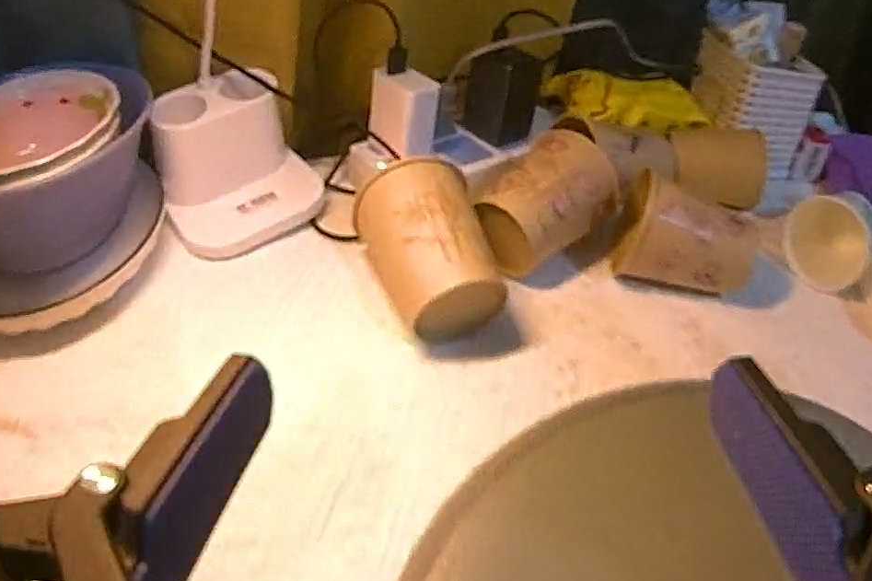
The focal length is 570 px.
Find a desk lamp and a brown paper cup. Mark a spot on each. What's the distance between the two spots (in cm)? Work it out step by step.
Desk lamp: pixel (237, 190), depth ~ 34.5 cm
Brown paper cup: pixel (559, 190), depth ~ 33.1 cm
Gap across the image ~ 20.6 cm
Depth gap = 34.5 - 33.1 = 1.4 cm
Total distance = sqrt(gap across the image**2 + depth gap**2) = sqrt(20.6**2 + 1.4**2) = 20.6 cm
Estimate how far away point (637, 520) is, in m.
0.22
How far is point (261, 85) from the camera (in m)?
0.33
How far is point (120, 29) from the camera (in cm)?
28.9
